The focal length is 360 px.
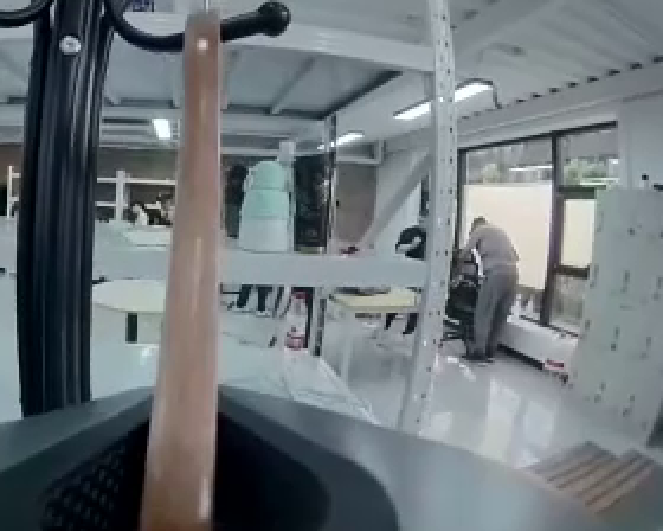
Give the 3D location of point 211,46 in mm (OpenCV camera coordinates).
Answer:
(-37, -76, 105)

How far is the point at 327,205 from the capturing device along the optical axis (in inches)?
27.38

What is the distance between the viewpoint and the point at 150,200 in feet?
13.211

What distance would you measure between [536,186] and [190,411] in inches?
186.27

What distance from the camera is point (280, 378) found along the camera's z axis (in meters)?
1.062

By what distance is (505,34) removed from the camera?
206.2cm

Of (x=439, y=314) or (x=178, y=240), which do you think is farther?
(x=439, y=314)

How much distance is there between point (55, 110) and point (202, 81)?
12.6cm

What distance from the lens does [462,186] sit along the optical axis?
502.9 cm

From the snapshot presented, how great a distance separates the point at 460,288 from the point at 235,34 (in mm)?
4442

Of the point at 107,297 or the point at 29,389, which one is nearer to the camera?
the point at 29,389

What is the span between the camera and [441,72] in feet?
2.249

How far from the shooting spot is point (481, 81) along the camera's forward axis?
2.524 meters

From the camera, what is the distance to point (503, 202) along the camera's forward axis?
176.77 inches

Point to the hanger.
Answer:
(181, 328)

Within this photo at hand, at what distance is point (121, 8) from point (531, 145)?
4.707 metres

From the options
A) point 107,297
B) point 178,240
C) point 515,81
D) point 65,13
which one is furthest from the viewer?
point 515,81

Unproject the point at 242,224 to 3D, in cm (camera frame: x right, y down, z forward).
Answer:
(-16.3, -7.7, 65.6)
